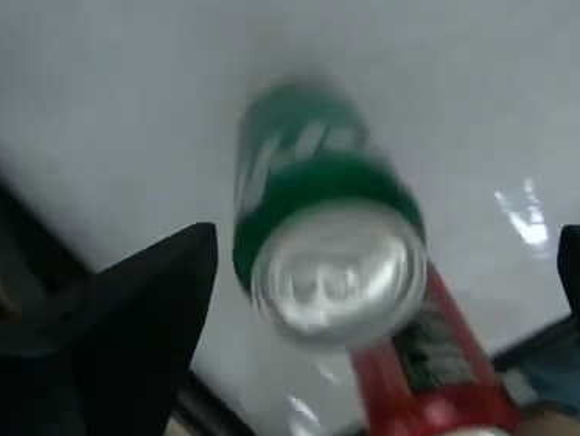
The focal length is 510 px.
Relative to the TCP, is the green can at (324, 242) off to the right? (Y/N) N
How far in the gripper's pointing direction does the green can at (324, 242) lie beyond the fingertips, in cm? 3.7 cm
